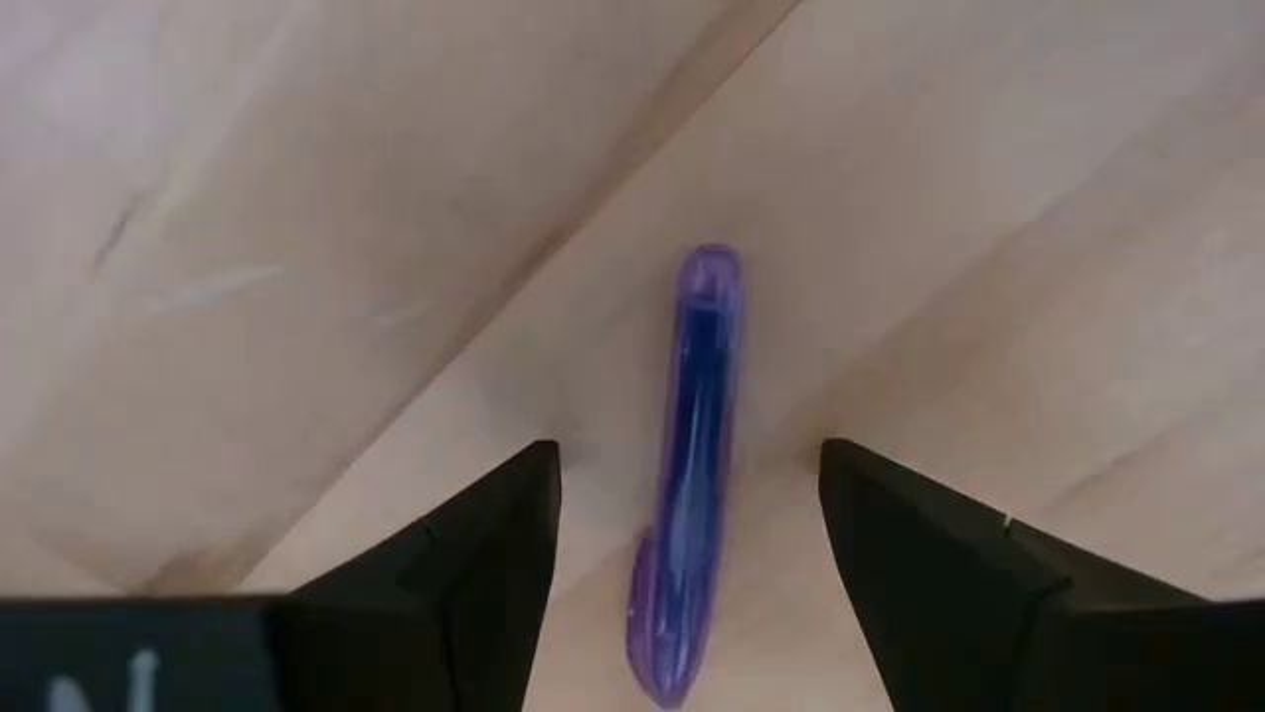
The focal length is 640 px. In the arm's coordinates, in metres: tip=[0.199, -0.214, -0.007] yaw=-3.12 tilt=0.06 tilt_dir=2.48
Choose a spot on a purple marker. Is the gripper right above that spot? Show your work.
Purple marker: pixel (684, 465)
Going straight down, the gripper lands at: (696, 471)
Offset right in the image ≈ -0.002 m
Offset up in the image ≈ 0.001 m
Image right, in the arm's axes = (cos(yaw), sin(yaw)) = (cos(-3.12), sin(-3.12)) = (-1.000, -0.022)
Image up, in the arm's axes = (-sin(yaw), cos(yaw)) = (0.022, -1.000)
Move = offset right × image right + offset up × image up = -0.002 × (-1.000, -0.022) + 0.001 × (0.022, -1.000) = (0.002, -0.001) m
Goal = tip + move = (0.199, -0.214) + (0.002, -0.001) = (0.201, -0.215) m
Length of the move = √(0.002² + (-0.001)²) = 0.002 m
Lined up (within 0.02 m)? 0.002 < 0.02, so yes
